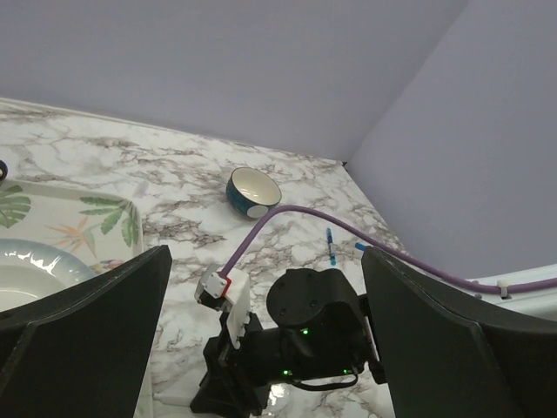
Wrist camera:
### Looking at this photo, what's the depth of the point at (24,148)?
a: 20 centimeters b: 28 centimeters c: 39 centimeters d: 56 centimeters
d

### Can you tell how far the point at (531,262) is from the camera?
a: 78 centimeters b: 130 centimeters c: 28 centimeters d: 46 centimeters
a

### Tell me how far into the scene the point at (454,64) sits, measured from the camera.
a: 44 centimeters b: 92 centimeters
b

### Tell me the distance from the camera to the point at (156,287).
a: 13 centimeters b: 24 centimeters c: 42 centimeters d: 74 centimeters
a

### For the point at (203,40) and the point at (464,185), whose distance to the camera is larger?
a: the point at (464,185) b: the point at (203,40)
a

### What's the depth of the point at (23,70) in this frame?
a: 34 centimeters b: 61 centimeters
b

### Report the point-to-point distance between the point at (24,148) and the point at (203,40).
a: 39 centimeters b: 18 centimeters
a

